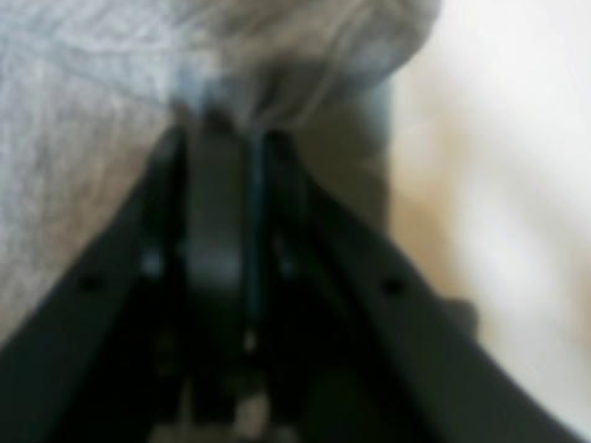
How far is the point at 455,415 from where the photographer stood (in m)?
0.064

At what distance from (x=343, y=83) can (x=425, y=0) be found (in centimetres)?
1.7

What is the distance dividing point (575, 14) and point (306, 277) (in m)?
0.058

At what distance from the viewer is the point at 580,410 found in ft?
0.396

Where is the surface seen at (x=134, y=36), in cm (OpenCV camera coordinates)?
(-2.5, -2.9, 10.5)

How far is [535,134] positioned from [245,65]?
4.7 centimetres

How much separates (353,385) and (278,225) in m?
0.026

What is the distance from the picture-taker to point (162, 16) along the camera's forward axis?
104 mm

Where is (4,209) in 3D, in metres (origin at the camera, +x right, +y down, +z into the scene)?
(-0.050, -0.002, 0.112)

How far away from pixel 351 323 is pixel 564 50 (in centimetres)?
5.8

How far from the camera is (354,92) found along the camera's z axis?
104 mm

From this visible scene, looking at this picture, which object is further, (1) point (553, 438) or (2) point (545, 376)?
(2) point (545, 376)

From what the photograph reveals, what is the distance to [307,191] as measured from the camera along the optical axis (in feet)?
0.326

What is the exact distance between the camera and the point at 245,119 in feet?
0.346

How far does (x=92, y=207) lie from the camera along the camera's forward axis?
11.2cm

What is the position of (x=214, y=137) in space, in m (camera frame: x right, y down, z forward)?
(-0.012, -0.013, 0.101)

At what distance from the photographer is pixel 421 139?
11.1 centimetres

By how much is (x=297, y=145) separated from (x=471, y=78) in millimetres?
29

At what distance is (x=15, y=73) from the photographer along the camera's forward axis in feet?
0.355
